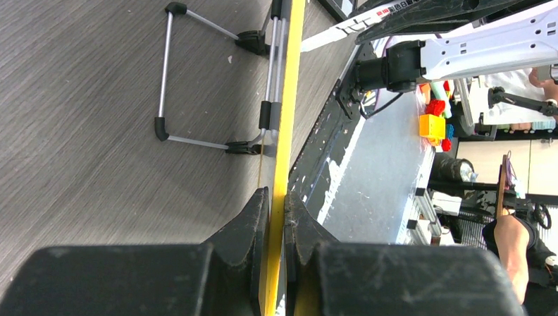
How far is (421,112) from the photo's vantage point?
972mm

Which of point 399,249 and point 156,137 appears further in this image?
point 156,137

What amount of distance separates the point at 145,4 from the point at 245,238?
1.068 feet

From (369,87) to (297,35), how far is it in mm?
528

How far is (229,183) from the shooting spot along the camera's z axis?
40.1 cm

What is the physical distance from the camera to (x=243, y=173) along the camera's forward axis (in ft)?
1.38

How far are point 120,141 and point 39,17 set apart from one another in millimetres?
120

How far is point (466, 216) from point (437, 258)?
4.25 m

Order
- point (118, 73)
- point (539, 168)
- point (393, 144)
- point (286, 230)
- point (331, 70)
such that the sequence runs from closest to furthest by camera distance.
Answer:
1. point (286, 230)
2. point (118, 73)
3. point (331, 70)
4. point (393, 144)
5. point (539, 168)

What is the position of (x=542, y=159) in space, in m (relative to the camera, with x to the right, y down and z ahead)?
(2.838, 0.019, 3.243)

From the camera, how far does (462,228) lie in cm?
364.9

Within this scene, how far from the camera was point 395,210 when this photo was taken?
812 mm

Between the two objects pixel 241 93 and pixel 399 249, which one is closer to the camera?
pixel 399 249

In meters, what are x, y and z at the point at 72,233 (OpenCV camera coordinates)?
(-0.186, 0.068, 0.270)

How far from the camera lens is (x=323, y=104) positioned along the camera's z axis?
565 millimetres

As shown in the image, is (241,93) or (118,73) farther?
(241,93)

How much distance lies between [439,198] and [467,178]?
515 millimetres

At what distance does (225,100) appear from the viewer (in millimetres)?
397

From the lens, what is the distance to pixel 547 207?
3.02 m

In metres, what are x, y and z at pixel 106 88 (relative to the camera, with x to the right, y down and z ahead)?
(-0.166, -0.067, 0.291)

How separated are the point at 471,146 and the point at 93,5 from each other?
13.840 ft

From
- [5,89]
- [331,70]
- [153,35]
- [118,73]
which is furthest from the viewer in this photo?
[331,70]

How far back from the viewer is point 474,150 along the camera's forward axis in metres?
3.62
